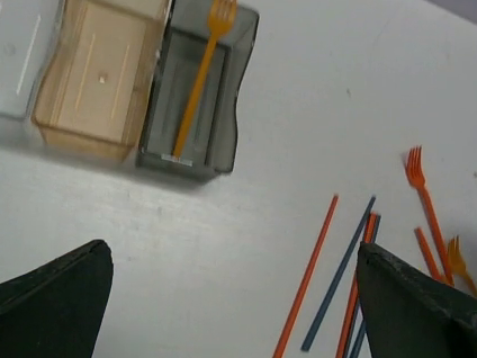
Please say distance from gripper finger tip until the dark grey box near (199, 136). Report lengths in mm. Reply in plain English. My estimate: 301 millimeters.
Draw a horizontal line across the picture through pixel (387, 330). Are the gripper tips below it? No.
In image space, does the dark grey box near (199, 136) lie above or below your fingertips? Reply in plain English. The dark grey box near (199, 136) appears above the fingertips in the image.
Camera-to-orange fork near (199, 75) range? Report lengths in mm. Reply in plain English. I'd say 409 millimeters.
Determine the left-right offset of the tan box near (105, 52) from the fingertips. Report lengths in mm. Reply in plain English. Something like 133 millimeters to the left.
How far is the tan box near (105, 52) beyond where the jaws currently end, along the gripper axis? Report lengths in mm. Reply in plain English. 293 millimeters from the fingertips.
